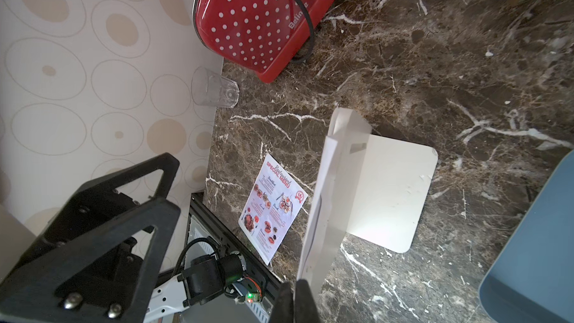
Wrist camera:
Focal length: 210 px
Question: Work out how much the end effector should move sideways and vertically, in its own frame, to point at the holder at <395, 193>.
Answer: 0.143 metres to the right / 0.074 metres down

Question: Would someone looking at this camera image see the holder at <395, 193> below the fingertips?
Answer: no

